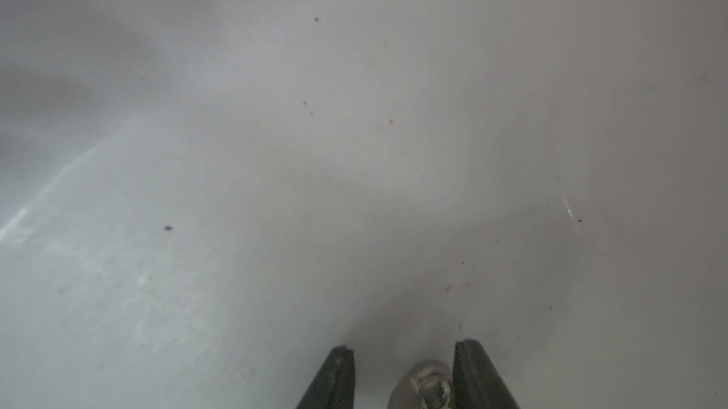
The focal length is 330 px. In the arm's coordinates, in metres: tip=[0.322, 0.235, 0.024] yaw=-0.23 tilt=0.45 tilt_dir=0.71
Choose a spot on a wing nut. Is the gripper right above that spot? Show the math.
Wing nut: at (419, 392)
Where the gripper would land: (380, 338)
Offset right in the picture ≈ 0.011 m
Offset up in the picture ≈ -0.015 m
Picture right, in the arm's axes = (cos(yaw), sin(yaw)) = (cos(-0.23), sin(-0.23)) = (0.974, -0.228)
Picture up, in the arm's axes = (-sin(yaw), cos(yaw)) = (0.228, 0.974)
Move = offset right × picture right + offset up × picture up = 0.011 × (0.974, -0.228) + (-0.015) × (0.228, 0.974) = (0.007, -0.017) m
Goal = tip + move = (0.322, 0.235) + (0.007, -0.017) = (0.329, 0.218) m
Distance to move = √(0.007² + (-0.017)²) = 0.018 m
Lined up (within 0.02 m)? 0.018 < 0.02, so yes
